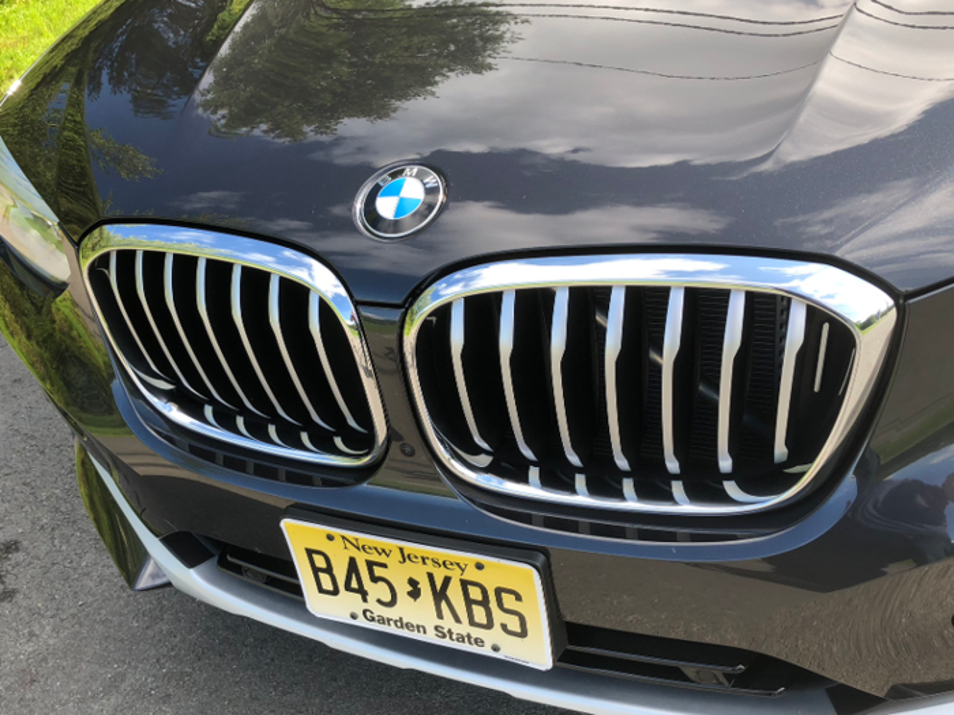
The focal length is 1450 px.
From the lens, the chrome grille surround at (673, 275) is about 1.25 m away.
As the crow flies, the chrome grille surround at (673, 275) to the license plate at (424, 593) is 0.42 m.
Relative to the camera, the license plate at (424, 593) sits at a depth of 1.44 m.
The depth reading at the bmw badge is 1.37 m.
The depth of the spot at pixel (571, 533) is 1.35 m.
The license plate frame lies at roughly 1.39 m from the camera.
